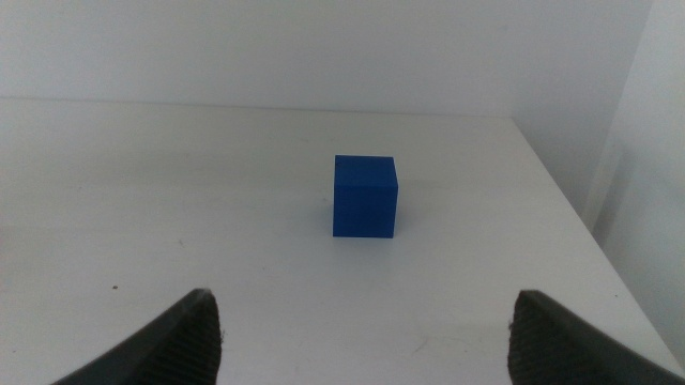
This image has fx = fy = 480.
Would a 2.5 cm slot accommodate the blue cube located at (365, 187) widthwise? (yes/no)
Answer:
No.
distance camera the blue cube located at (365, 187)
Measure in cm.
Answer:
Roughly 37.5 cm.
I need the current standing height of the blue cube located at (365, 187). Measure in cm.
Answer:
Roughly 5.2 cm.
